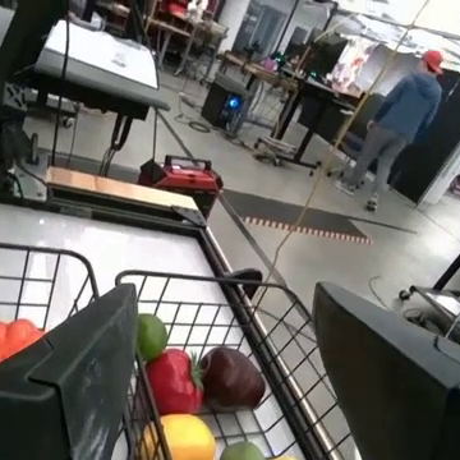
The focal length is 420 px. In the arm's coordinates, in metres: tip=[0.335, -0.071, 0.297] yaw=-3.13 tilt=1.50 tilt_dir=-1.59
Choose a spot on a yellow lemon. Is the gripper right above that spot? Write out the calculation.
Yellow lemon: at (189, 438)
Where the gripper would land: below the picture
Error right in the picture ≈ 0.084 m
Error up in the picture ≈ 0.167 m
Picture right, in the arm's axes = (cos(yaw), sin(yaw)) = (cos(-3.13), sin(-3.13)) = (-1.000, -0.012)
Picture up, in the arm's axes = (-sin(yaw), cos(yaw)) = (0.012, -1.000)
Move = error right × picture right + error up × picture up = 0.084 × (-1.000, -0.012) + 0.167 × (0.012, -1.000) = (-0.082, -0.168) m
Target = tip + move = (0.335, -0.071) + (-0.082, -0.168) = (0.253, -0.239) m
Length of the move = √((-0.082)² + (-0.168)²) = 0.187 m
Lined up (within 0.02 m)? 0.187 ≥ 0.02, so no
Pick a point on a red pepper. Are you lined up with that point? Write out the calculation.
Red pepper: at (173, 371)
Where the gripper would land: below the picture
Error right in the picture ≈ 0.060 m
Error up in the picture ≈ 0.225 m
Picture right, in the arm's axes = (cos(yaw), sin(yaw)) = (cos(-3.13), sin(-3.13)) = (-1.000, -0.012)
Picture up, in the arm's axes = (-sin(yaw), cos(yaw)) = (0.012, -1.000)
Move = error right × picture right + error up × picture up = 0.060 × (-1.000, -0.012) + 0.225 × (0.012, -1.000) = (-0.057, -0.226) m
Target = tip + move = (0.335, -0.071) + (-0.057, -0.226) = (0.278, -0.297) m
Length of the move = √((-0.057)² + (-0.226)²) = 0.233 m
Lined up (within 0.02 m)? 0.233 ≥ 0.02, so no
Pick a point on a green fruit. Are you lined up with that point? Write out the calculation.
Green fruit: at (152, 336)
Where the gripper would land: below the picture
Error right in the picture ≈ 0.032 m
Error up in the picture ≈ 0.255 m
Picture right, in the arm's axes = (cos(yaw), sin(yaw)) = (cos(-3.13), sin(-3.13)) = (-1.000, -0.012)
Picture up, in the arm's axes = (-sin(yaw), cos(yaw)) = (0.012, -1.000)
Move = error right × picture right + error up × picture up = 0.032 × (-1.000, -0.012) + 0.255 × (0.012, -1.000) = (-0.029, -0.255) m
Target = tip + move = (0.335, -0.071) + (-0.029, -0.255) = (0.306, -0.326) m
Length of the move = √((-0.029)² + (-0.255)²) = 0.257 m
Lined up (within 0.02 m)? 0.257 ≥ 0.02, so no
